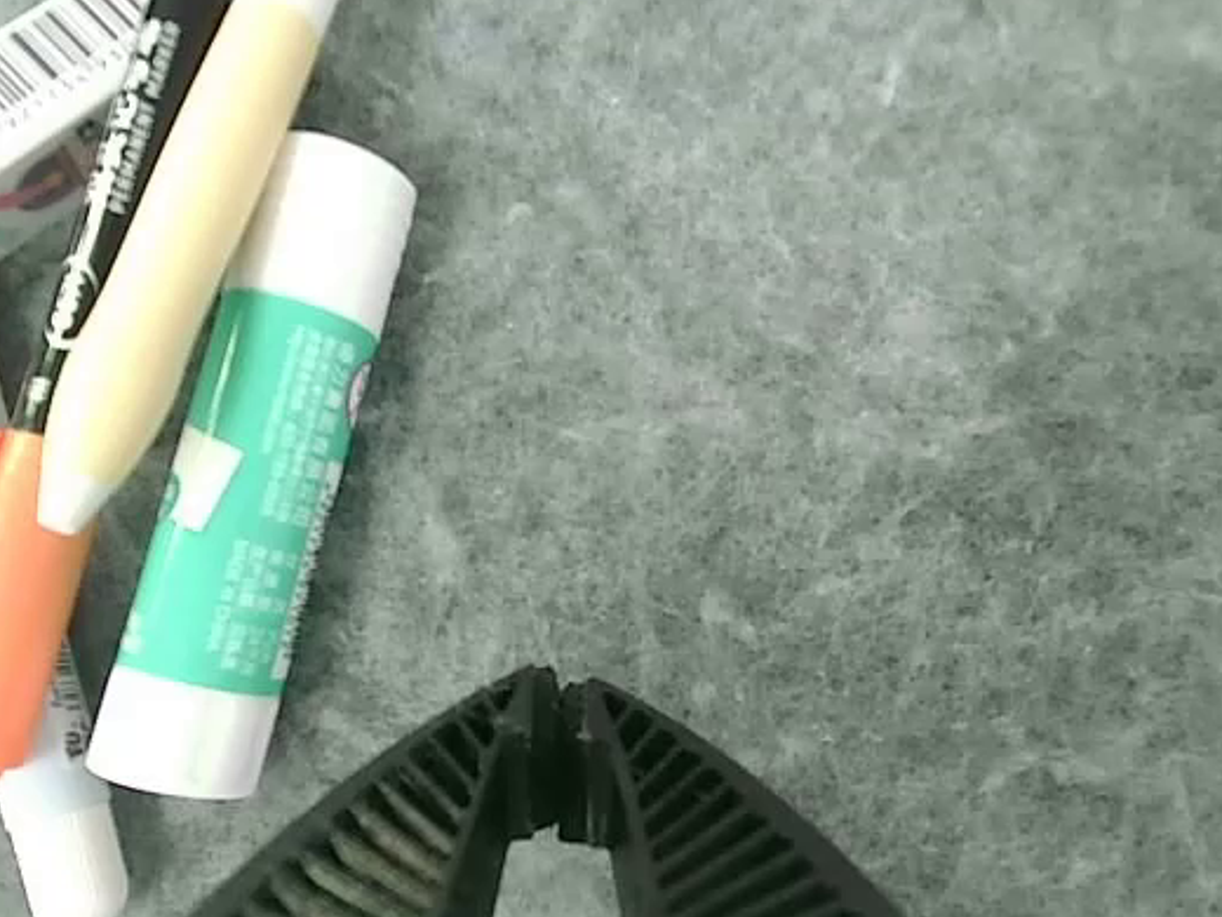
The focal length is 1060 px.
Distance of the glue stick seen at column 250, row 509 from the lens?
12.6 centimeters.

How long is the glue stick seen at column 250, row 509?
8.0 centimeters.

